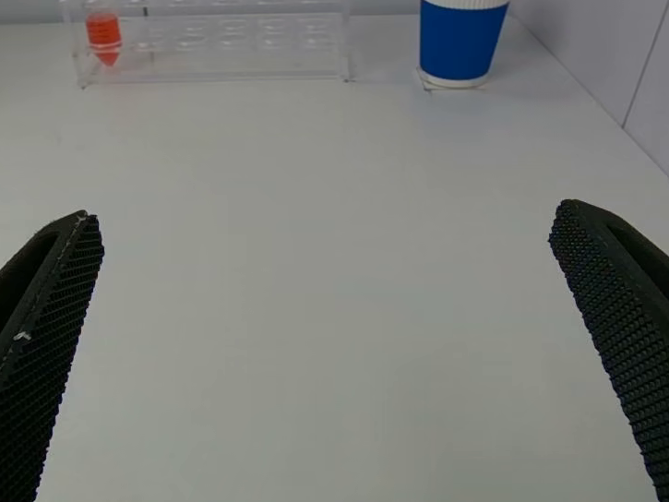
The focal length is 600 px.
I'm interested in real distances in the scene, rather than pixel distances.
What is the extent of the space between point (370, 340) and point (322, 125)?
0.218 meters

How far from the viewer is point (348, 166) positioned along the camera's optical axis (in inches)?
16.28

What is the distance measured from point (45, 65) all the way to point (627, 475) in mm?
552

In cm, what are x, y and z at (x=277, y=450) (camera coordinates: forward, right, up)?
(24.1, -2.4, -8.1)

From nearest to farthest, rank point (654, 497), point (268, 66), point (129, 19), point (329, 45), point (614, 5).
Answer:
point (654, 497) → point (614, 5) → point (268, 66) → point (329, 45) → point (129, 19)

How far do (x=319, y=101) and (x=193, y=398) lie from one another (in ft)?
0.992

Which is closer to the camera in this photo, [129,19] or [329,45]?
[329,45]

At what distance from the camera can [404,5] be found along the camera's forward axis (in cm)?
67.7

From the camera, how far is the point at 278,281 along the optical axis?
0.321 meters

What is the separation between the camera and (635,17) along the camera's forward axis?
45.0 centimetres

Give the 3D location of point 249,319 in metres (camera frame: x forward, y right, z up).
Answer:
(0.298, -0.043, -0.034)

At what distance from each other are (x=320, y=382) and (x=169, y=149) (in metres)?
0.232

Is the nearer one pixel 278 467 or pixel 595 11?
pixel 278 467

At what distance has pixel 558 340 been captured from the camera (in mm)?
297

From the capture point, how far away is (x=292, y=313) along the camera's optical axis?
0.303m

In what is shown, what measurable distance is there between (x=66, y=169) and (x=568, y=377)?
1.095 ft

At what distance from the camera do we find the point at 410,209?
379mm

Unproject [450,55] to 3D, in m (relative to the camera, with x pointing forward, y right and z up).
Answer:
(0.494, 0.092, 0.158)

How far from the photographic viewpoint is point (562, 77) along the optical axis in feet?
1.782

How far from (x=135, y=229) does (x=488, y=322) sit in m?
0.206

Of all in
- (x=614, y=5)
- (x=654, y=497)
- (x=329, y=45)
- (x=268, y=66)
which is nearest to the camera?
(x=654, y=497)

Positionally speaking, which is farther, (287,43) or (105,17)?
(287,43)

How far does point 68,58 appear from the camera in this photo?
0.554 m
